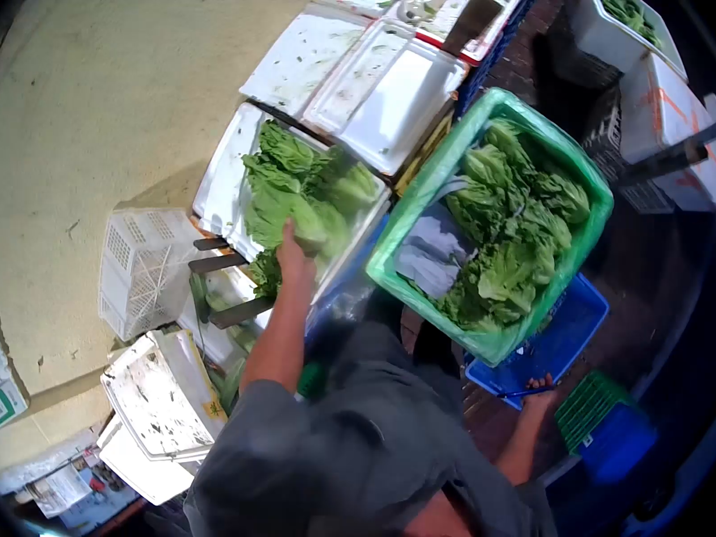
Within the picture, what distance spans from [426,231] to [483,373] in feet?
2.498

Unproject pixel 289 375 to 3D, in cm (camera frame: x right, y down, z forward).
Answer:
(-11.6, 18.4, 43.7)

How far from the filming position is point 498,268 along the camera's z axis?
59.9cm

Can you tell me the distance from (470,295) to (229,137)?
88.8 cm

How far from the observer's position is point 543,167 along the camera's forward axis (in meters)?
0.578

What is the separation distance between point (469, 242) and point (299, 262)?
0.419 meters

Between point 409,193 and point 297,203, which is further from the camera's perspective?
point 409,193

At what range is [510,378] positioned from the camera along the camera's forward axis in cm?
115.9

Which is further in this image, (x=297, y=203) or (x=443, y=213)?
(x=443, y=213)

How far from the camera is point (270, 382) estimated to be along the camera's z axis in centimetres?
33.1

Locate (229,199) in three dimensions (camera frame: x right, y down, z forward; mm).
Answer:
(-425, -226, 816)

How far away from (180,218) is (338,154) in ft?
2.117

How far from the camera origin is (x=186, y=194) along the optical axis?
0.840 meters

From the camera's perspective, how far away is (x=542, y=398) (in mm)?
504

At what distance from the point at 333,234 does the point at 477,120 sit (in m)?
0.480

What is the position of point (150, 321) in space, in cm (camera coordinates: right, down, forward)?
(-79.3, 21.1, 81.7)

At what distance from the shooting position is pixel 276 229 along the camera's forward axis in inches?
22.12

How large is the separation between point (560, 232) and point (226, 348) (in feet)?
4.018

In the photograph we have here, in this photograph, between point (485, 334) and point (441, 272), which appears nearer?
point (485, 334)

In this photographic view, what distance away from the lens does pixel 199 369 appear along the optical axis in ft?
2.339

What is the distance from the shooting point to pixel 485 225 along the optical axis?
0.611 m
